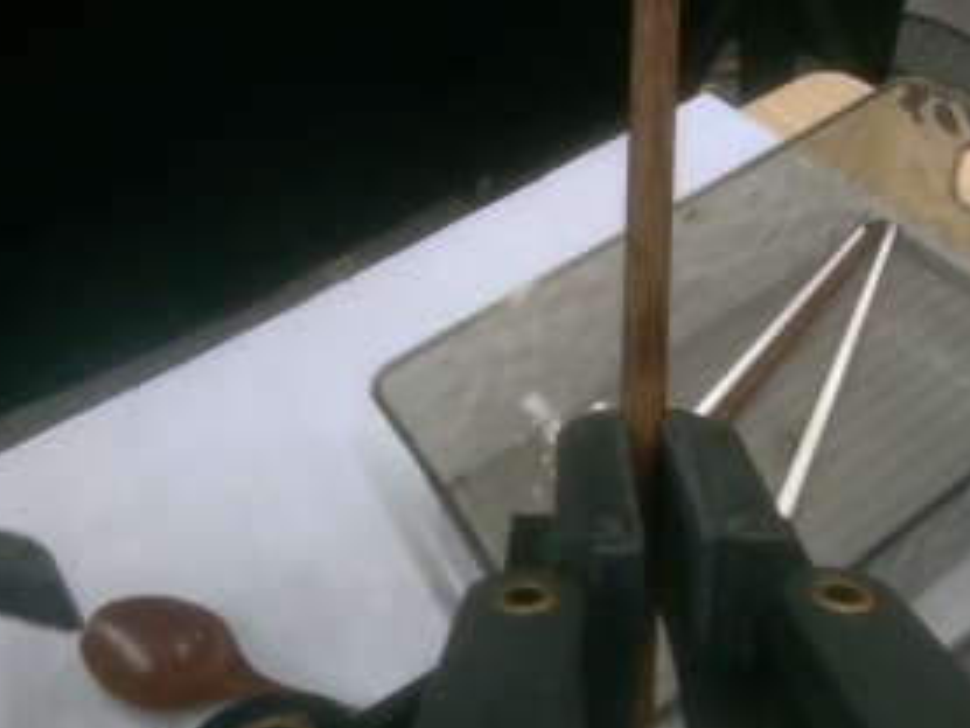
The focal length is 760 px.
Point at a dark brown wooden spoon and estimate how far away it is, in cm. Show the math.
Location: (159, 649)
Edge pixels: (185, 603), (185, 708)
Span in pixels = 708 − 603 = 105 px
True span ≈ 3.9 cm
Depth = focal length × true span ÷ span in pixels = 760 × 3.9 ÷ 105 = 28.2 cm
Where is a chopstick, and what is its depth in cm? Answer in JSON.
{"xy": [800, 474], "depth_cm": 29.2}
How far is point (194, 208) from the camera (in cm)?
111.8
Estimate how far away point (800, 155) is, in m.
0.317
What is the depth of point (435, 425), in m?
0.300
